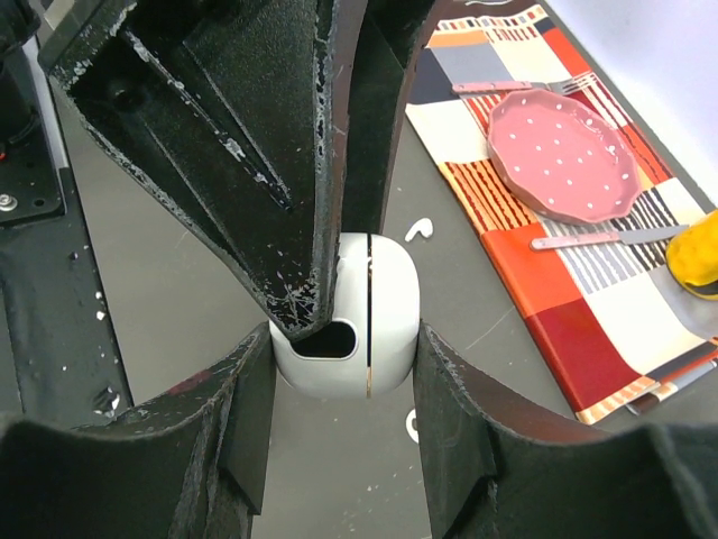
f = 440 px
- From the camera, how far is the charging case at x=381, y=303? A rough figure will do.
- Looks like 0.12 meters.
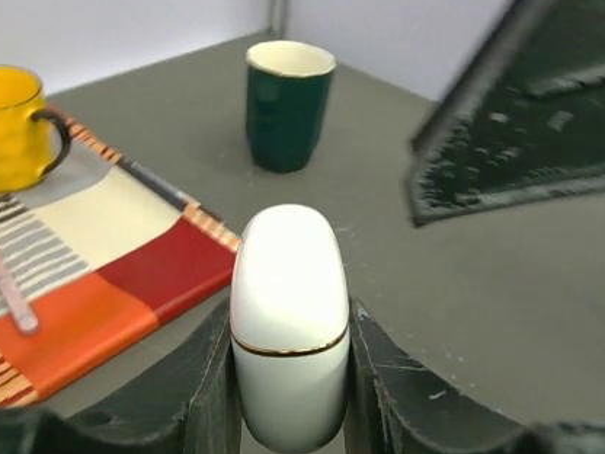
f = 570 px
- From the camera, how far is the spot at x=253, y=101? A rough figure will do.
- Looks like 0.55 meters.
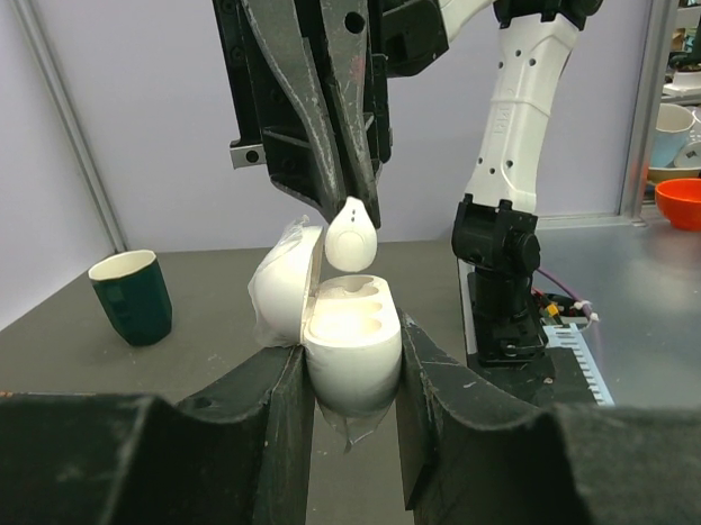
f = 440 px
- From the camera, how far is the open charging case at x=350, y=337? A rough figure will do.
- Looks like 0.10 meters.
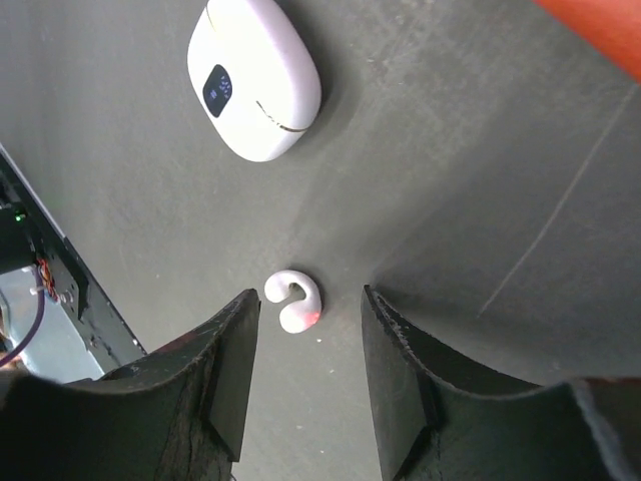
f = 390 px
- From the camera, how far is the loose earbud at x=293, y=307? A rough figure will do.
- Looks like 0.17 meters.
